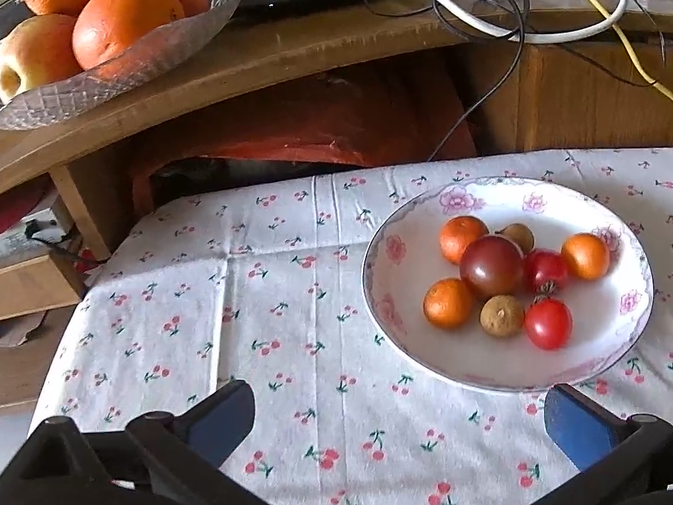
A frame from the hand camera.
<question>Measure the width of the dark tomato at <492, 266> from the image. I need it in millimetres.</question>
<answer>approx. 41 mm</answer>
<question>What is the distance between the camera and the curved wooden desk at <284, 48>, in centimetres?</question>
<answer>approx. 29 cm</answer>
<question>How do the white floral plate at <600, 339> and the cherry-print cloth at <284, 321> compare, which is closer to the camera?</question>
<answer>the white floral plate</answer>
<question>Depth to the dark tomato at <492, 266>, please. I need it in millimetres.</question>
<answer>approx. 269 mm</answer>
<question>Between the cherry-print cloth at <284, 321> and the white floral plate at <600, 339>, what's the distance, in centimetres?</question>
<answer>approx. 20 cm</answer>
